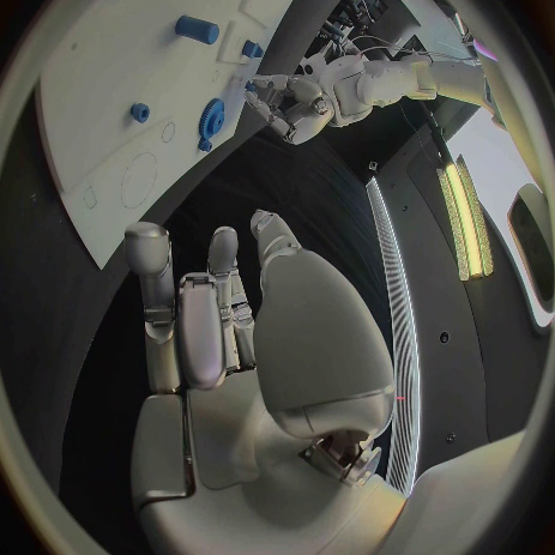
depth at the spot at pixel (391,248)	82 inches
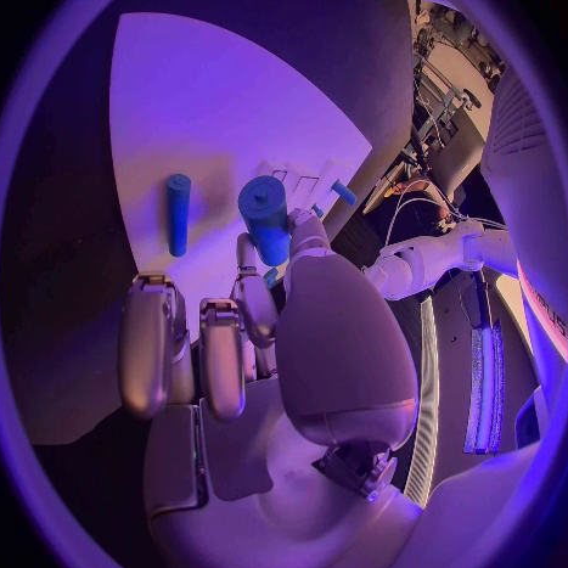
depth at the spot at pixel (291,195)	6 inches
